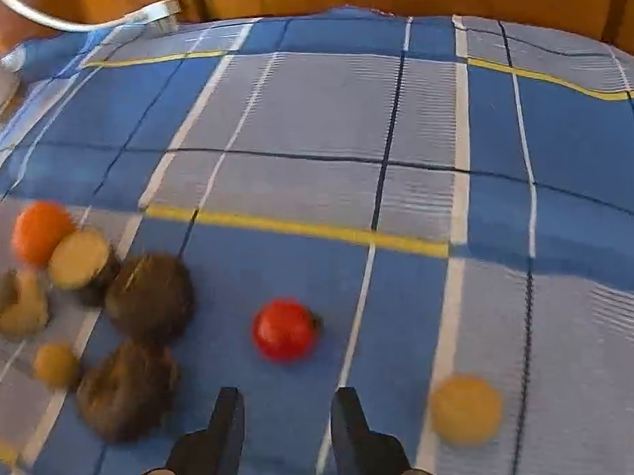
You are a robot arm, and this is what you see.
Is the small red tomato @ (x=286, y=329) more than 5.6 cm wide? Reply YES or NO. NO
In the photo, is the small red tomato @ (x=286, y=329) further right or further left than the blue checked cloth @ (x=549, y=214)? left
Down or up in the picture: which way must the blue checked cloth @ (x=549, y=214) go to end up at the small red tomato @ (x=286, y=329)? down
